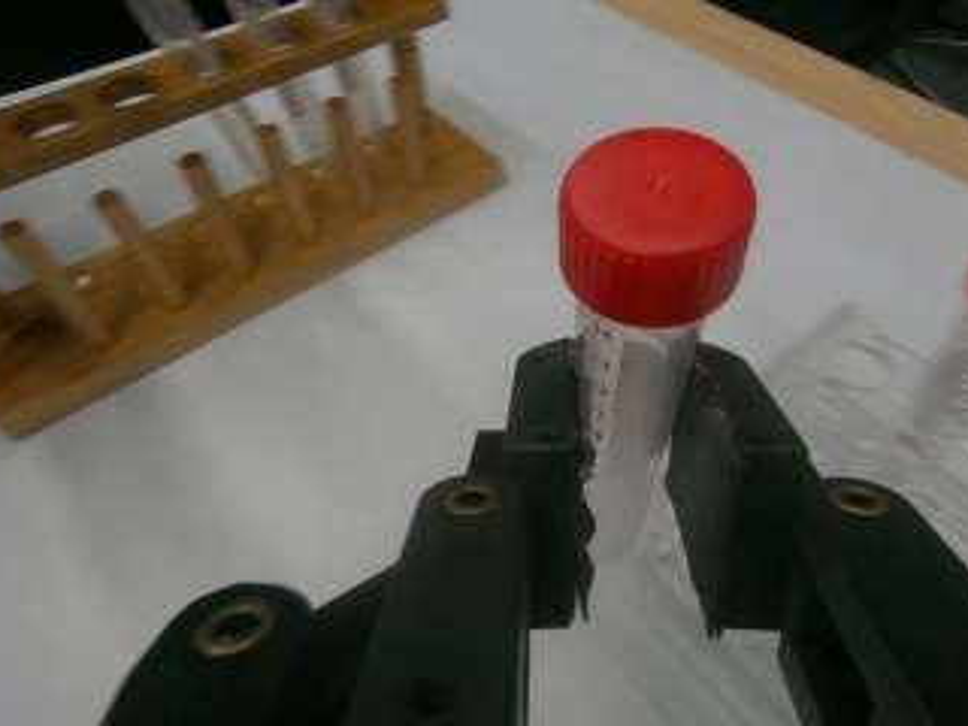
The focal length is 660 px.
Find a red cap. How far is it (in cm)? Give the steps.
Position in the image: (657, 189)
Endpoints: (657, 128), (657, 325)
Size in pixels = 325 - 128 = 197 px
Real size ≈ 1.8 cm
Distance from the camera = focal length * real size / size in pixels = 660 * 1.8 / 197 = 6.0 cm
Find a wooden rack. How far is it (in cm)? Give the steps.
Position in the image: (65, 337)
Endpoints: (155, 58), (247, 320)
Size in pixels = sqrt((247 - 155)^2 + (320 - 58)^2) = 278 px
Real size ≈ 10.8 cm
Distance from the camera = focal length * real size / size in pixels = 660 * 10.8 / 278 = 25.6 cm
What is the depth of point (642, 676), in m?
0.20
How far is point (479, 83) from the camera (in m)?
0.41
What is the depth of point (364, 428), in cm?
25.6
